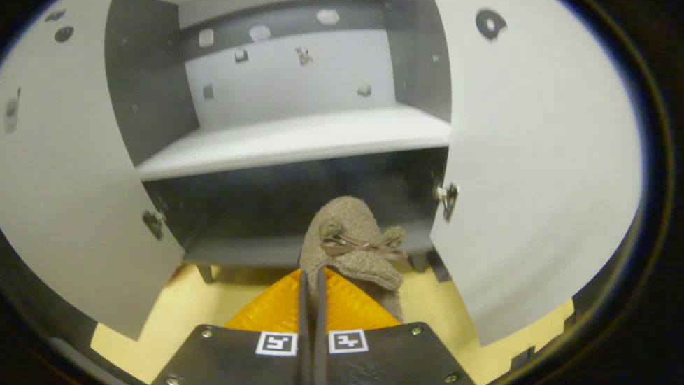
Checking: how far is point (x=226, y=68) from my camera right now? [millimetres]
About 409 millimetres.
Range to point (x=404, y=274)? [millimetres]
About 429 millimetres.
Quick one: depth of point (x=332, y=162)? [millimetres]
About 587 millimetres.
Find the distance between point (x=466, y=314) and the camera. [millimetres]
About 319 millimetres.
Can you measure point (x=412, y=262) to point (x=466, y=314)? [millimetres]
About 179 millimetres.
